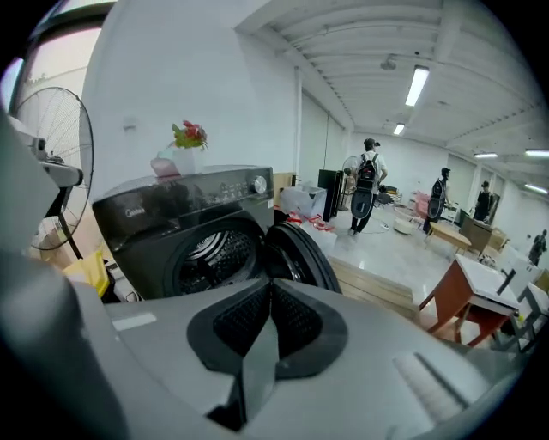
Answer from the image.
Operator: How much more distant than pixel (244,140) is pixel (334,124)?
Robot: 1.98 m.
Operator: Pixel (340,221) farther than pixel (190,186) by?
Robot: 2.24 m.
Operator: In this picture, how far from the camera is pixel (250,148)?
Robot: 1.27 m.
Operator: From where this photo was taken, how far away is pixel (274,105)?
Robot: 1.32 m.
Operator: How far is pixel (187,229) from where the picture was taken?
Robot: 0.31 m.
Operator: I'd like to know the distance between pixel (244,140) and pixel (340,221).
Robot: 2.33 m.
